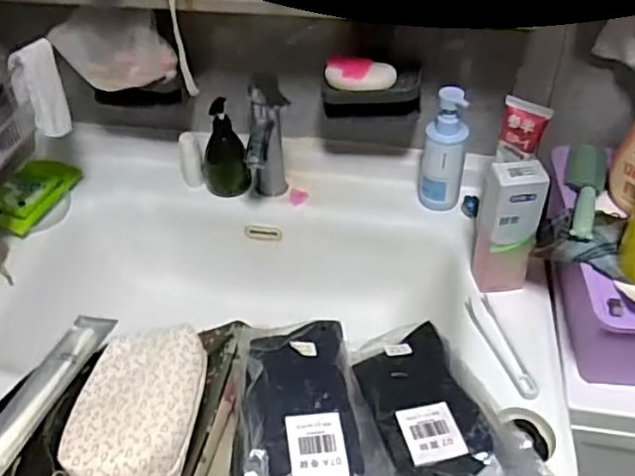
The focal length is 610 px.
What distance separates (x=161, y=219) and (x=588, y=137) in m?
0.626

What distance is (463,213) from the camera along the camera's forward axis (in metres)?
0.889

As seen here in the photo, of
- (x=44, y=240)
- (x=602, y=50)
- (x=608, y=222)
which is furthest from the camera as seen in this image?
(x=44, y=240)

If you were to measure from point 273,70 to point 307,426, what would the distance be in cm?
62.3

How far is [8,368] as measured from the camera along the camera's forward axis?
78.0cm

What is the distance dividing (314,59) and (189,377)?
0.536 metres

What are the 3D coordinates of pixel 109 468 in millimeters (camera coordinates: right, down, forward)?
(-187, 207, 559)

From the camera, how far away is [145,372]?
64.8 centimetres

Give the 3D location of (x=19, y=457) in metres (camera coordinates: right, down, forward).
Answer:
(-0.292, 0.215, 0.613)

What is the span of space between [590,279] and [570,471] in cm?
19.2

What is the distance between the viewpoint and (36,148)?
102.4 centimetres

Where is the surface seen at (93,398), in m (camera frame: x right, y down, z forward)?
(-0.232, 0.166, 0.645)

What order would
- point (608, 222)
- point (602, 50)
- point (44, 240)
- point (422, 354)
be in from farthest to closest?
point (44, 240) > point (602, 50) > point (608, 222) > point (422, 354)

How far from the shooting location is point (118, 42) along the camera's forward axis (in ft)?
2.679

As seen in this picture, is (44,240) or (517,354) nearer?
(517,354)

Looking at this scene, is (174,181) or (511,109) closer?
(511,109)

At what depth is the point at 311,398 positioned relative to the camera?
527 millimetres

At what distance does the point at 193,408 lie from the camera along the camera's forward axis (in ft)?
2.071

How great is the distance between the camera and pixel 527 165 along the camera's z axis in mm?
700

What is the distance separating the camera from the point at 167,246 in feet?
3.036

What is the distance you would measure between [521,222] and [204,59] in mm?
540

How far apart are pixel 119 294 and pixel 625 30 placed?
0.757 metres

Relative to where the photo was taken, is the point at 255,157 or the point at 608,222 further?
the point at 255,157
